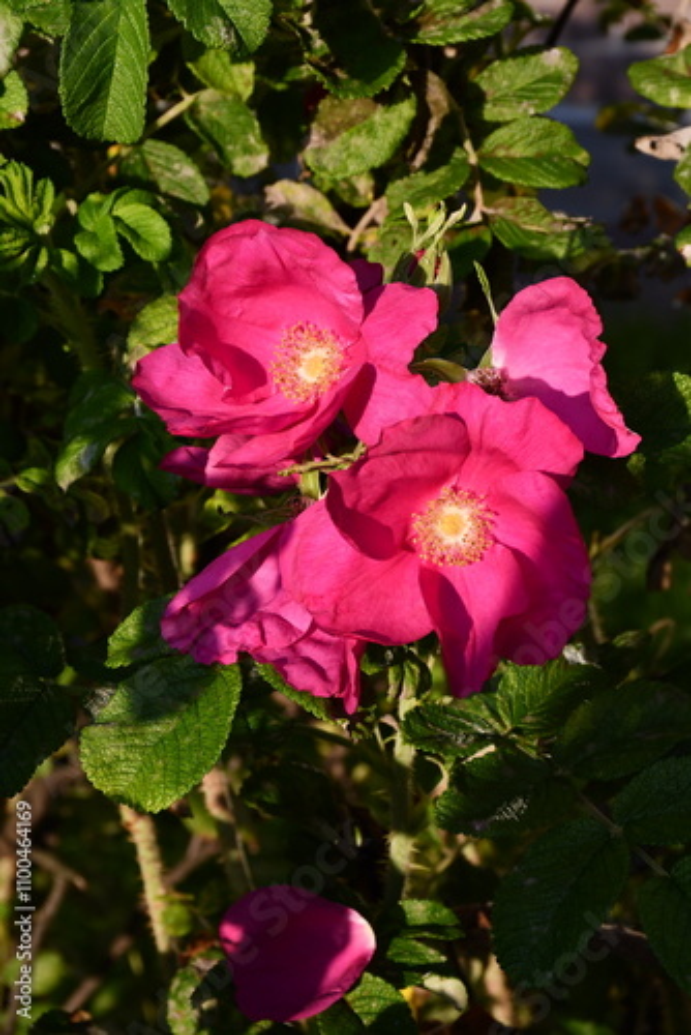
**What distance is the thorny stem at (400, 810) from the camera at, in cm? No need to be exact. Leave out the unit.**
55

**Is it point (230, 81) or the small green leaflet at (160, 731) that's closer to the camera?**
small green leaflet at (160, 731)

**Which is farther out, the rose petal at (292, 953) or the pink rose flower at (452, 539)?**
rose petal

